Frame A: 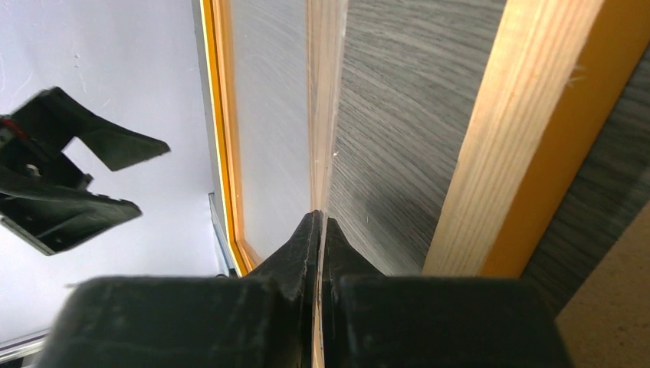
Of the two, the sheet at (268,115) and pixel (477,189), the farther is the sheet at (268,115).
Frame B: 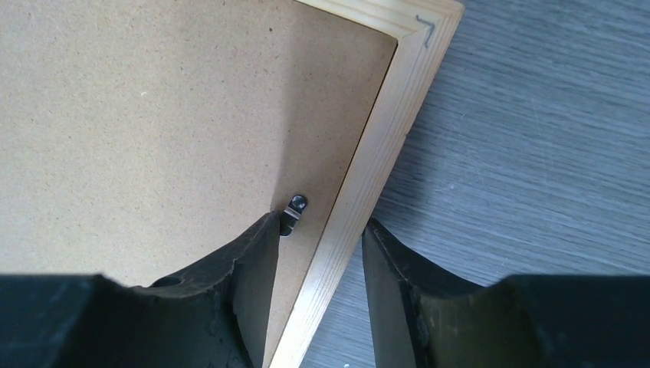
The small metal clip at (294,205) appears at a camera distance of 14.1 centimetres.
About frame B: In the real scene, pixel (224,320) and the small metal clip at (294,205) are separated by 7.8 centimetres, point to point.
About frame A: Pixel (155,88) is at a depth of 57.1 centimetres.
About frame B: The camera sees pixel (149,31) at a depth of 12.1 centimetres.
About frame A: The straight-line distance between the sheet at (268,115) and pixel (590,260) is 21.4 centimetres.
